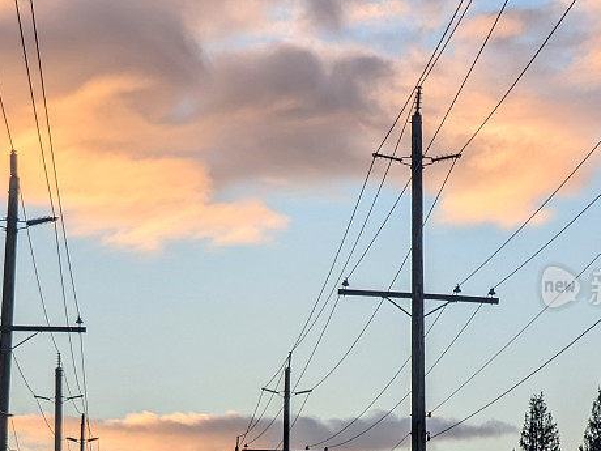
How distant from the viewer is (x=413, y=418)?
2644 cm

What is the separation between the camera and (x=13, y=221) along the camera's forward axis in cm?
3292

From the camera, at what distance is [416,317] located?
1076 inches

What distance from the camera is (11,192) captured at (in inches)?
1301

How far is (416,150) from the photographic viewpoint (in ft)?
96.2

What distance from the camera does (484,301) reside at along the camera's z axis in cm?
2906

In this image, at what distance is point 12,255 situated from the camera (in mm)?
32572
